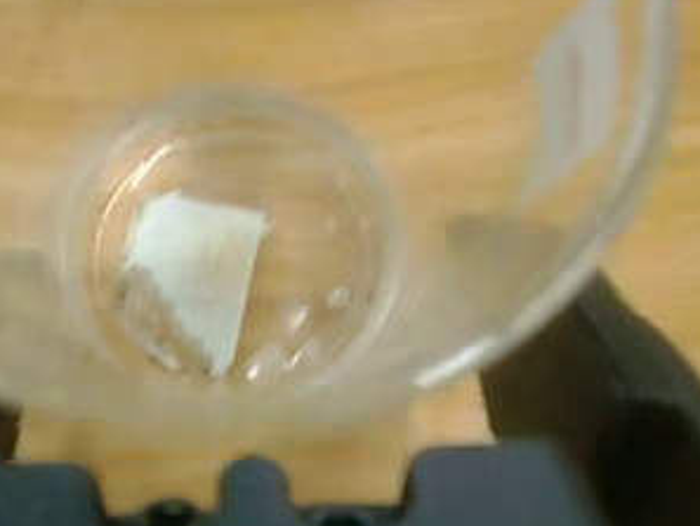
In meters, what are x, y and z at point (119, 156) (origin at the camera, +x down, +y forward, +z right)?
(-0.021, 0.135, -0.045)

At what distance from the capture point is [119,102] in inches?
5.47

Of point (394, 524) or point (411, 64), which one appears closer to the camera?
point (394, 524)

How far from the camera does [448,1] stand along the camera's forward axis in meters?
0.157

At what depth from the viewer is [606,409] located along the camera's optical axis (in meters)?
0.086

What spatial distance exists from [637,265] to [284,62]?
0.081m

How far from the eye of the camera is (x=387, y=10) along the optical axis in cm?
15.5

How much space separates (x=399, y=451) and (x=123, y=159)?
7.7cm

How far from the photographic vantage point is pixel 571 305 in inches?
3.86

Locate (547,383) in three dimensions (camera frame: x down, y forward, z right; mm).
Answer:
(16, 98, 26)

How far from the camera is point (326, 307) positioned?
0.129 metres

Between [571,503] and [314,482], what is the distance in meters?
0.069

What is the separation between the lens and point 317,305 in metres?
0.129

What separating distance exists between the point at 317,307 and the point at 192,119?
0.154ft

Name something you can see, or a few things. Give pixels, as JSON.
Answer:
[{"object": "small clear drinking glass", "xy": [208, 62]}]

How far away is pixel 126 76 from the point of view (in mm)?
141

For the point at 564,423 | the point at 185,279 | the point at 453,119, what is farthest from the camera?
the point at 453,119

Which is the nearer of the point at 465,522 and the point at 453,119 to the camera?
the point at 465,522
